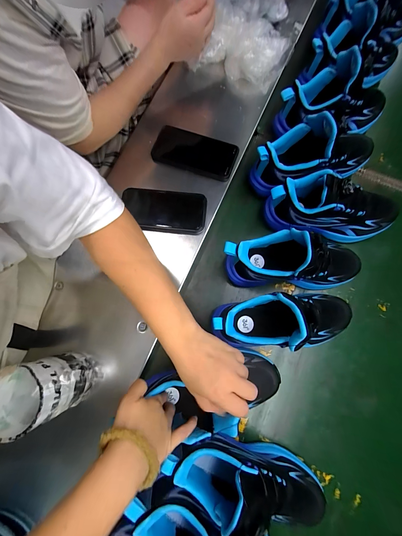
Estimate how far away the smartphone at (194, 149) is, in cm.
47.4
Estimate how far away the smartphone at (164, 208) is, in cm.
44.1
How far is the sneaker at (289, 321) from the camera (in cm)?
35.3
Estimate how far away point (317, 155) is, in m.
0.370
